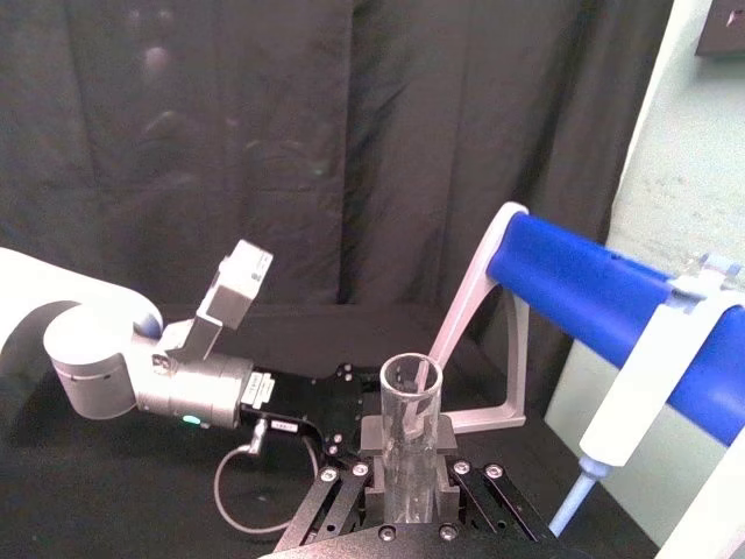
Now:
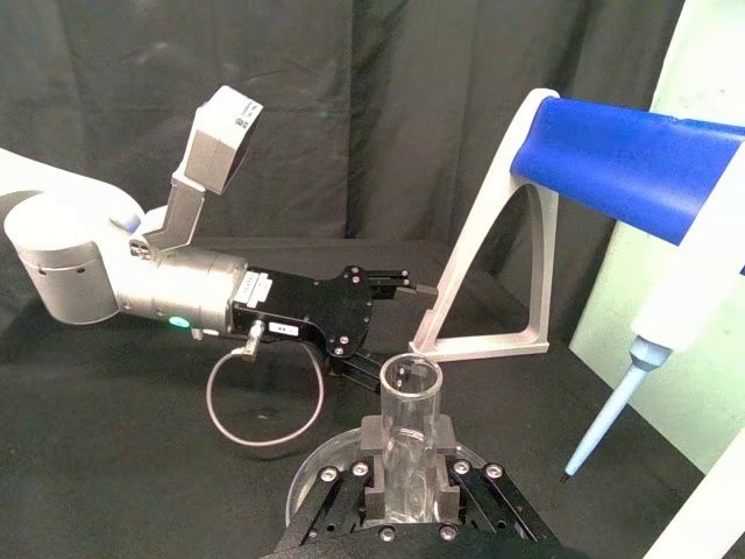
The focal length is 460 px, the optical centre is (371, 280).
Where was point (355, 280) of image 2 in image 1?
[348, 377]
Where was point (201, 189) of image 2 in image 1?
[220, 324]
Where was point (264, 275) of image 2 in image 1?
[267, 375]
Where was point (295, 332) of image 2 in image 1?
[294, 429]
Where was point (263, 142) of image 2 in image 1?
[263, 218]
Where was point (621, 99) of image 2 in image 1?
[590, 180]
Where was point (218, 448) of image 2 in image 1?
[221, 531]
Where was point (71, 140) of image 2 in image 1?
[85, 216]
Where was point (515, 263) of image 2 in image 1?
[498, 325]
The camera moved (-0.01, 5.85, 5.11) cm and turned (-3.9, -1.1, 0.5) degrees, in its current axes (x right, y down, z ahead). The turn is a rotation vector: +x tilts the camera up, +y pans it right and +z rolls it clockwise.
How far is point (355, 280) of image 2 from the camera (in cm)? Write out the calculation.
In image 1: (348, 377)
Lens distortion: small
Corrected for the turn = (348, 377) rotated by (3.9, 1.1, -0.5) degrees = (358, 345)
Shift in y = 345 - 280 = 65 px
Pixels from centre = 345 - 280 = 65 px
Depth = (focal length · move down - pixels from centre · move ahead) / shift = (460 · 5.85 - 65 · 5.11) / 65 = (2691 - 332.15) / 65 = 2358.85 / 65 = 36.3 cm
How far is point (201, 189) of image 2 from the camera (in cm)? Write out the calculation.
In image 1: (220, 324)
Lens distortion: small
Corrected for the turn = (220, 324) rotated by (3.9, 1.1, -0.5) degrees = (231, 294)
Shift in y = 294 - 189 = 105 px
Pixels from centre = 294 - 280 = 14 px
Depth = (focal length · move down - pixels from centre · move ahead) / shift = (460 · 5.85 - 14 · 5.11) / 105 = (2691 - 71.54) / 105 = 2619.46 / 105 = 24.9 cm
